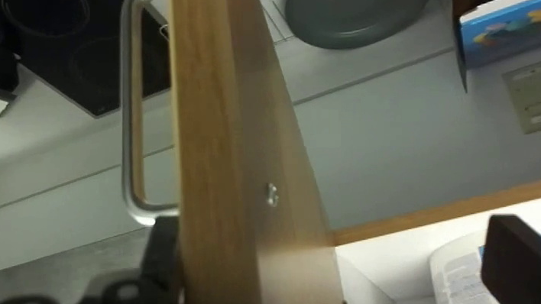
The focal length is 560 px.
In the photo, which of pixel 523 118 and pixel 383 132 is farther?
pixel 383 132

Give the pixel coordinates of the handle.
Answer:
[126, 111]

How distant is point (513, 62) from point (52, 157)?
988 mm

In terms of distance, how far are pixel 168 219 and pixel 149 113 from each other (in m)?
1.093

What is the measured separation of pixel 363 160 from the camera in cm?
101.3

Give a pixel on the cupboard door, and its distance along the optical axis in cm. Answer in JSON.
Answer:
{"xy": [218, 119], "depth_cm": 15.6}

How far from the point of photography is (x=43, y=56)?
1.034 meters

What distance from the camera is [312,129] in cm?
108.0

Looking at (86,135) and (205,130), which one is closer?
(205,130)

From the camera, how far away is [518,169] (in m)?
0.901

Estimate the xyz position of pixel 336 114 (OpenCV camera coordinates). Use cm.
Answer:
(12.2, -6.9, 107.2)

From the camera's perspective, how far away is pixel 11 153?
131.6cm

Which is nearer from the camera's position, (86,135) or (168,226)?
(168,226)

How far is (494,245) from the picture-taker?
160 millimetres

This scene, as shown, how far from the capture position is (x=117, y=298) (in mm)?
110

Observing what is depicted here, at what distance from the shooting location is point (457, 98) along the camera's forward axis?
3.234ft

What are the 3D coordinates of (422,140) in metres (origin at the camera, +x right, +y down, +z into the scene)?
(0.257, -0.018, 0.981)

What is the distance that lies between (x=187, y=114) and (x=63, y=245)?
45.05 inches

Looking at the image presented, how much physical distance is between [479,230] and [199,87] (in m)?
0.503
